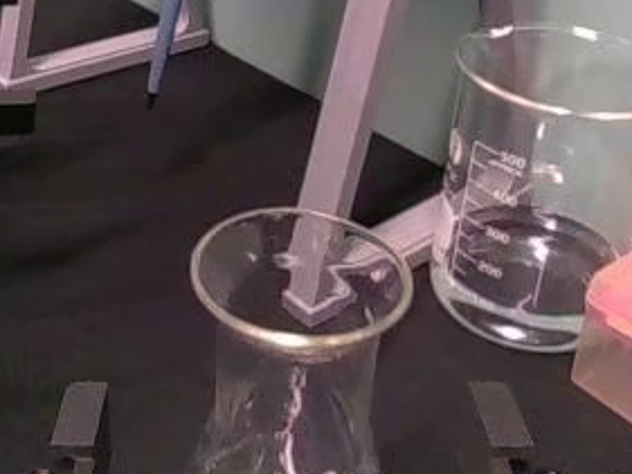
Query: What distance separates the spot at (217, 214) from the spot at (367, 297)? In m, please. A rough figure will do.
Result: 0.28 m
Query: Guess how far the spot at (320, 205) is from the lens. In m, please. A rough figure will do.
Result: 0.38 m
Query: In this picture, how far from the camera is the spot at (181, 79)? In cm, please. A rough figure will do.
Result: 60 cm
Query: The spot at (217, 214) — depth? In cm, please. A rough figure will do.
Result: 46 cm
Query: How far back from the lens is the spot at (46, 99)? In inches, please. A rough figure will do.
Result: 22 in
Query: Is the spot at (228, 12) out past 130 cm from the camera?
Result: no
